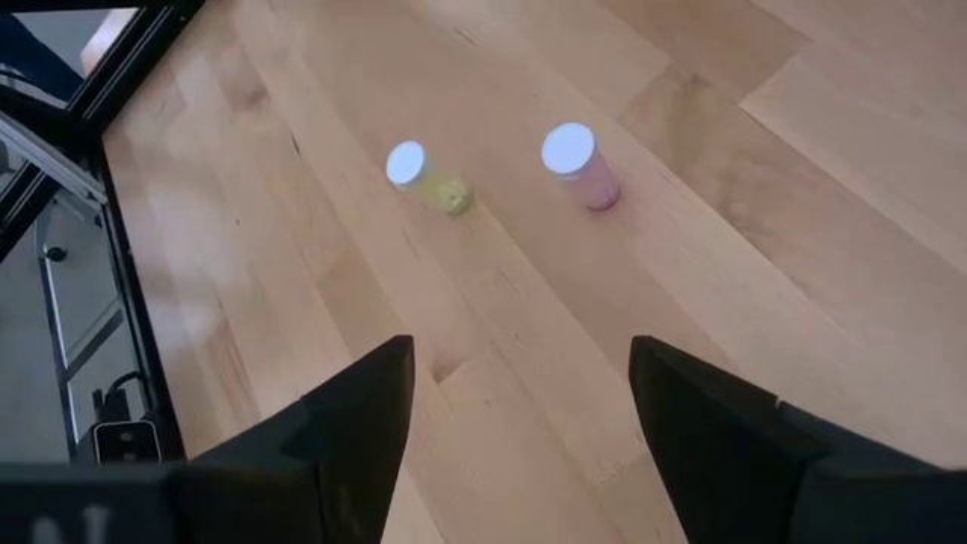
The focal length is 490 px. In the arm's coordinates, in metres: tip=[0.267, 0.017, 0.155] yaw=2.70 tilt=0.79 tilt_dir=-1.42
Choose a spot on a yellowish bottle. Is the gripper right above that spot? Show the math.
Yellowish bottle: at (414, 176)
Spot straight below the gripper: (661, 383)
Error right in the picture ~ -0.109 m
Error up in the picture ~ 0.112 m
Picture right, in the arm's axes = (cos(yaw), sin(yaw)) = (cos(2.70), sin(2.70)) = (-0.904, 0.427)
Picture up, in the arm's axes = (-sin(yaw), cos(yaw)) = (-0.427, -0.904)
Move = error right * picture right + error up * picture up = -0.109 * (-0.904, 0.427) + 0.112 * (-0.427, -0.904) = (0.051, -0.148) m
Goal = tip + move = (0.267, 0.017) + (0.051, -0.148) = (0.318, -0.131) m
Distance to move = sqrt(0.051**2 + (-0.148)**2) = 0.157 m
Lined up (within 0.02 m)? 0.157 >= 0.02, so no
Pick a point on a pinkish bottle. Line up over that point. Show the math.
Pinkish bottle: at (571, 157)
Spot straight below the gripper: (661, 383)
Error right in the picture ~ -0.019 m
Error up in the picture ~ 0.102 m
Picture right, in the arm's axes = (cos(yaw), sin(yaw)) = (cos(2.70), sin(2.70)) = (-0.904, 0.427)
Picture up, in the arm's axes = (-sin(yaw), cos(yaw)) = (-0.427, -0.904)
Move = error right * picture right + error up * picture up = -0.019 * (-0.904, 0.427) + 0.102 * (-0.427, -0.904) = (-0.026, -0.100) m
Goal = tip + move = (0.267, 0.017) + (-0.026, -0.100) = (0.241, -0.083) m
Distance to move = sqrt((-0.026)**2 + (-0.100)**2) = 0.103 m
Already lined up (within 0.02 m)? 0.103 >= 0.02, so no
